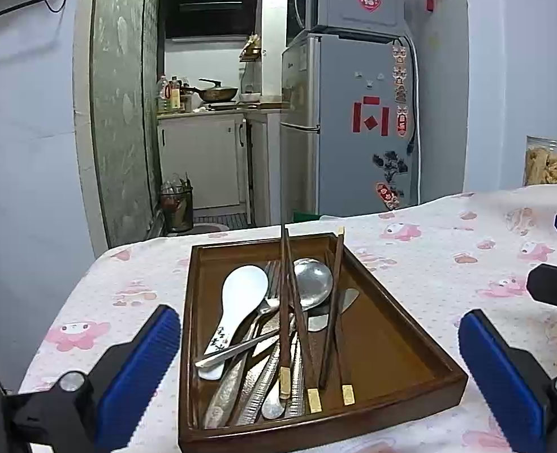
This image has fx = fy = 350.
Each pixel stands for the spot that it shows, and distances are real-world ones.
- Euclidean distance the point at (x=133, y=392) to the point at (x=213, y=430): 10.7 centimeters.
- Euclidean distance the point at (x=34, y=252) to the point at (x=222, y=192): 171.1 centimeters.
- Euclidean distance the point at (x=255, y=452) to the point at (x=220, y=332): 10.8 centimeters.
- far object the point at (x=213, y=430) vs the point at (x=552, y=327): The point at (x=552, y=327).
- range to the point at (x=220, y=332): 26.1 centimeters.
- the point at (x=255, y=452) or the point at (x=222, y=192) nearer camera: The point at (x=255, y=452).
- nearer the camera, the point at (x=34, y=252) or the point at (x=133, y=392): The point at (x=133, y=392).
